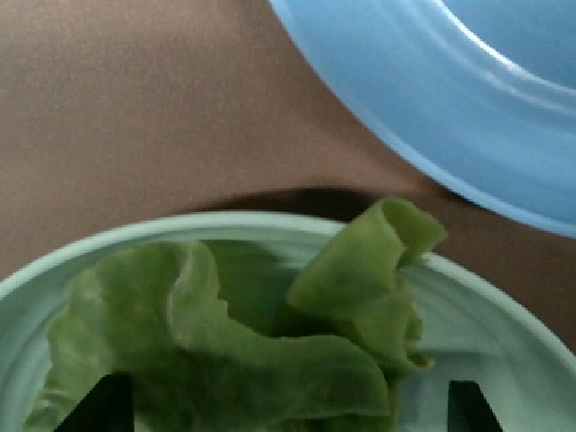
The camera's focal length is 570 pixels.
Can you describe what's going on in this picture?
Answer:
A leafy piece of lettuce rests on a pale green plate, with one curled end sticking up over the rim. Part of a blue dish sits nearby on a brown surface. Two dark gripper tips show at the bottom of the view.
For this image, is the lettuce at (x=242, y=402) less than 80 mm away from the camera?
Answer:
No
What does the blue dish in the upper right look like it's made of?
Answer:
It looks like smooth, slightly shiny plastic or glazed ceramic.
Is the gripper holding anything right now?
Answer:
Nothing clearly in its grip
